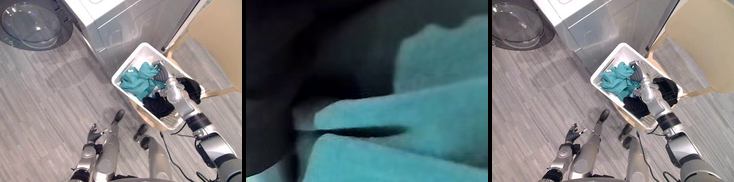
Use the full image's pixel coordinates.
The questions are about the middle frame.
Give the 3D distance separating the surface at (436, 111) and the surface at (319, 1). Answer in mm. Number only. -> 35
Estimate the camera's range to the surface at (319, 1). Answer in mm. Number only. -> 59
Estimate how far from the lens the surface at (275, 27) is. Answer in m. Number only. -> 0.047
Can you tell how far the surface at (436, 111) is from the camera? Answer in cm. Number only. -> 5.2
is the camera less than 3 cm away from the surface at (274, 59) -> no
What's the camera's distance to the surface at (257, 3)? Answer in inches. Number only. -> 1.6
